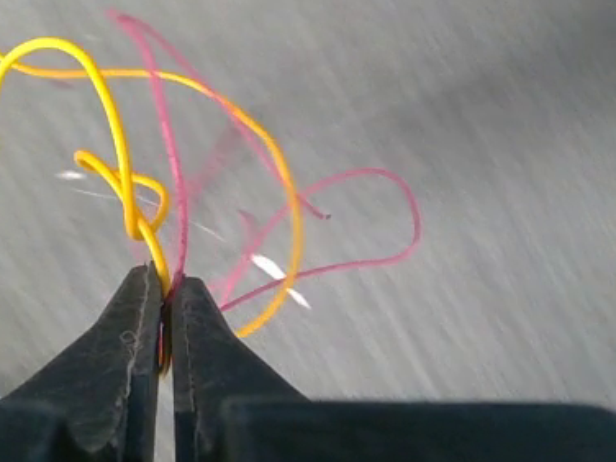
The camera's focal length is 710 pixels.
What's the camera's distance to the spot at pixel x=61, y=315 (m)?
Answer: 0.29 m
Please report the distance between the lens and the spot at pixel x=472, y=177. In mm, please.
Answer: 241 mm
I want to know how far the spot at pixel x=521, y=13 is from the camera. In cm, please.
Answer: 22 cm
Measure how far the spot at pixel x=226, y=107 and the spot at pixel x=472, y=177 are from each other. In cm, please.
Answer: 8 cm
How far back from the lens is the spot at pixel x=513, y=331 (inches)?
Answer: 10 in
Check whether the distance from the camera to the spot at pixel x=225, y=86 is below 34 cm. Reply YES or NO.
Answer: YES
